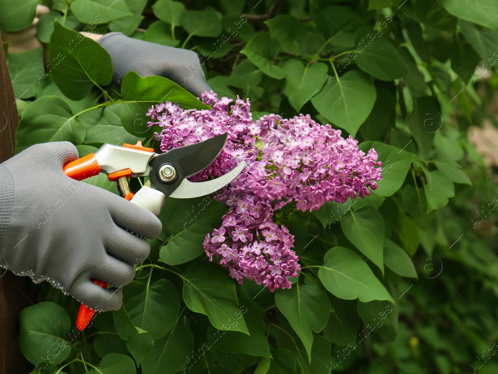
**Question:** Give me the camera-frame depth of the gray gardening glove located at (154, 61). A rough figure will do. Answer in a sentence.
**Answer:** The gray gardening glove located at (154, 61) sits about 21 inches away.

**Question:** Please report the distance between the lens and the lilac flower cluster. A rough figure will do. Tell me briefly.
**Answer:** 17 inches or so.

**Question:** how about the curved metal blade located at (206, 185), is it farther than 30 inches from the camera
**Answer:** No.

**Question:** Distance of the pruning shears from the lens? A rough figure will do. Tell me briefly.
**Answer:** 17 inches, roughly.

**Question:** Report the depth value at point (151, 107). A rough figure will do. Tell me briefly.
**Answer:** I'd estimate 18 inches.

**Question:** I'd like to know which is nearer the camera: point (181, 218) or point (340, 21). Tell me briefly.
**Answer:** Closer: point (181, 218)

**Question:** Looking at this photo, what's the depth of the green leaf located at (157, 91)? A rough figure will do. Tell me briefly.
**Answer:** Looks like 18 inches.

